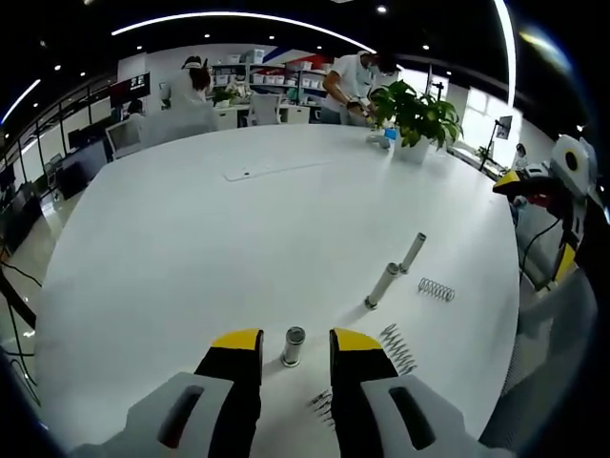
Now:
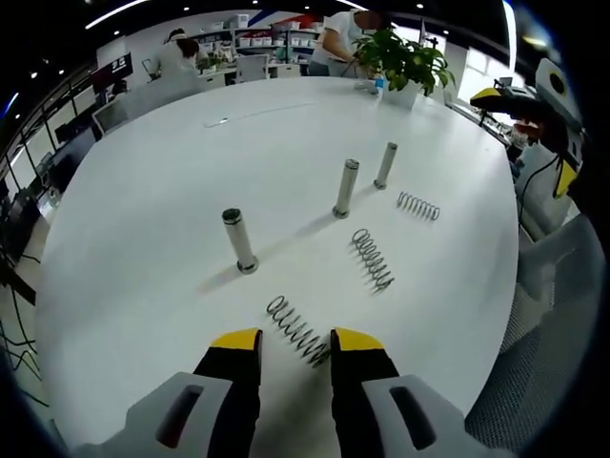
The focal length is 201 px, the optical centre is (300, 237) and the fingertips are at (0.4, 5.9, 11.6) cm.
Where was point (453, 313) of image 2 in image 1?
[459, 382]
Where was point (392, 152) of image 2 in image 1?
[420, 242]
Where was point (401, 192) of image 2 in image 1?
[422, 278]
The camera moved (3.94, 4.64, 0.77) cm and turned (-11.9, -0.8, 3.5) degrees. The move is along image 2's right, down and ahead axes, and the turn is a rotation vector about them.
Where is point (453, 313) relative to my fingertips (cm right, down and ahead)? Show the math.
Same point in image 1: (459, 382)
Lens distortion: too large to triangulate
Depth ≈ 12.9 cm
Right of the camera ≈ 13.4 cm
Down from the camera ≈ 6.7 cm
Offset = (right, down, depth) − fingertips = (13.4, 6.7, 12.9) − (0.4, 5.9, 11.6) = (13.0, 0.8, 1.3) cm
If I closed now, would that point be between the fingertips? no
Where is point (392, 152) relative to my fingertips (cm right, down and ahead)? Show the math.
Same point in image 1: (420, 242)
Lens distortion: too large to triangulate
Depth ≈ 18.6 cm
Right of the camera ≈ 9.8 cm
Down from the camera ≈ -9.1 cm
Offset = (right, down, depth) − fingertips = (9.8, -9.1, 18.6) − (0.4, 5.9, 11.6) = (9.4, -15.0, 7.0) cm
If I closed now, would that point be between the fingertips? no
